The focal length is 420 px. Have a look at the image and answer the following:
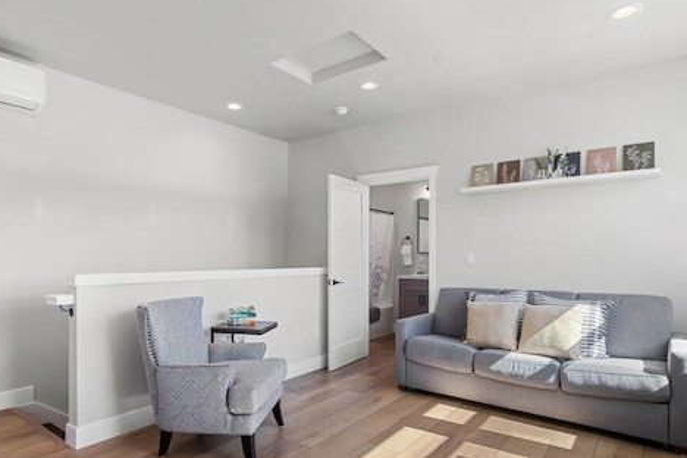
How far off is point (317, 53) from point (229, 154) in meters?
1.96

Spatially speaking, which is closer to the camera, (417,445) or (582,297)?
(417,445)

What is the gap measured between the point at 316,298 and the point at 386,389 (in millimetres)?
1213

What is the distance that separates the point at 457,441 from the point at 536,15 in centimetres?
274

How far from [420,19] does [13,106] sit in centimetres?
292

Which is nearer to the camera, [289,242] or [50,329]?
[50,329]

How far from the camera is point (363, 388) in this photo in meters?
3.78

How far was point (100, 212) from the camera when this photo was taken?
3.69 meters

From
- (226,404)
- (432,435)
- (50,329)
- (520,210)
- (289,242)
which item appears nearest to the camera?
(226,404)

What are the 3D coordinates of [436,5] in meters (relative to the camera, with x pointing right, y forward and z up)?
(0.55, 2.71, 1.34)

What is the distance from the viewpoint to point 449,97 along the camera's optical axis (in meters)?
4.22

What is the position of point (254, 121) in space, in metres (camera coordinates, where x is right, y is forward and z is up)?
(-1.02, 4.81, 1.21)

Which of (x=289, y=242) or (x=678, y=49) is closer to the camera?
(x=678, y=49)

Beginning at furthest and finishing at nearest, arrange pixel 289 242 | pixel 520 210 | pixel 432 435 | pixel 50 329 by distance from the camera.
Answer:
1. pixel 289 242
2. pixel 520 210
3. pixel 50 329
4. pixel 432 435

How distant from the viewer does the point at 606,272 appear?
12.0 ft

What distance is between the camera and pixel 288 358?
4.03 meters

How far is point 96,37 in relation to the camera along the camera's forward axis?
2.92 m

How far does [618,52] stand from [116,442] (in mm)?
4478

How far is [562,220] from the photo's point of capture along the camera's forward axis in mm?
3894

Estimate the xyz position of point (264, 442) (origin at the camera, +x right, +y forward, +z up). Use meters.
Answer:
(-0.51, 2.59, -1.37)

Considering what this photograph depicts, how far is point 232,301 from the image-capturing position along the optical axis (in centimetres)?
355

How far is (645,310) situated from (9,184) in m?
4.90

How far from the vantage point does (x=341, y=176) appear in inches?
200
